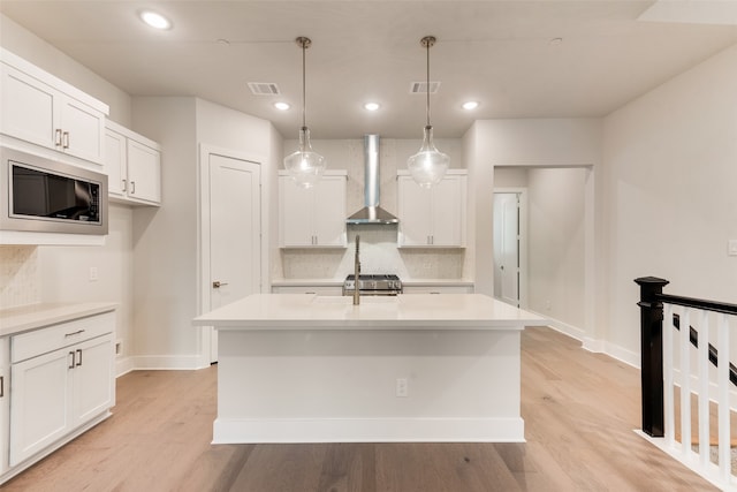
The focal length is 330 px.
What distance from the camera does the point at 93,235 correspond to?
2383mm

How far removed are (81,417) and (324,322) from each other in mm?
1814

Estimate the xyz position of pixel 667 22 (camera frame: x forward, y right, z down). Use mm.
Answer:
(2322, 2096, -1567)

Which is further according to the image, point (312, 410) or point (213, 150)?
point (213, 150)

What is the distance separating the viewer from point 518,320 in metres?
1.90

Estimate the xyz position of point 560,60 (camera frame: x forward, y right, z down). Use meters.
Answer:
(2.79, 1.62, -1.56)

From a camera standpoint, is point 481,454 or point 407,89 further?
point 407,89

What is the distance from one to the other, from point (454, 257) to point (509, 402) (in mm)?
2780

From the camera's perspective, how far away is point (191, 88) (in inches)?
130

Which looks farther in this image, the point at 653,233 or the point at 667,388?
the point at 653,233

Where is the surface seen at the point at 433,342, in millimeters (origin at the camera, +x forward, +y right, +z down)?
(2195, 431, 641)

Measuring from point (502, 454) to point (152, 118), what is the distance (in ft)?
14.1

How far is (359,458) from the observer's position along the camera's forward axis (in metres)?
2.01

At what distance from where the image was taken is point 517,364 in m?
2.19

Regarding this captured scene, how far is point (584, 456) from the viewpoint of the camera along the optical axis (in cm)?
204

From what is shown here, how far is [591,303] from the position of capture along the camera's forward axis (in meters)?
4.09

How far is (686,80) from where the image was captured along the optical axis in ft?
9.82

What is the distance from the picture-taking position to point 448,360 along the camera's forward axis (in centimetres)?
219

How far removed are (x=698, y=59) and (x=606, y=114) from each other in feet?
3.75

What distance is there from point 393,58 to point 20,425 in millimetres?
3435

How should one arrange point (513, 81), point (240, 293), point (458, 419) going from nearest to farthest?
1. point (458, 419)
2. point (513, 81)
3. point (240, 293)

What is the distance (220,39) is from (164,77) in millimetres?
960

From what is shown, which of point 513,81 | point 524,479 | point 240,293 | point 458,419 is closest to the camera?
point 524,479
